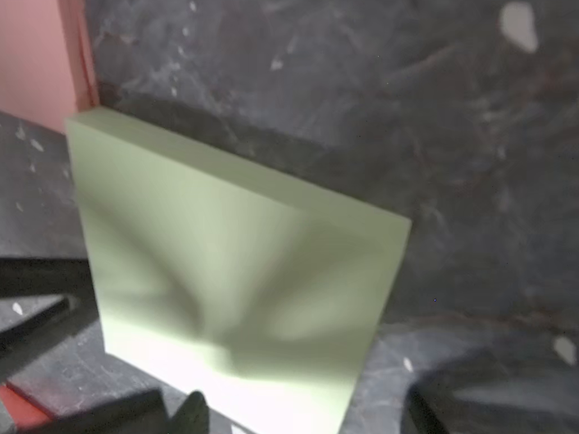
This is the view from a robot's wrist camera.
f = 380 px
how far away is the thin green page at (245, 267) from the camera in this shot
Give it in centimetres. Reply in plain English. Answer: The distance between the lens and the thin green page at (245, 267) is 8 cm.
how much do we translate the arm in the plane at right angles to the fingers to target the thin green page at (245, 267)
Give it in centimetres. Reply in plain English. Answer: The alignment correction needed for the thin green page at (245, 267) in the tool frame is 1 cm left and 4 cm up.
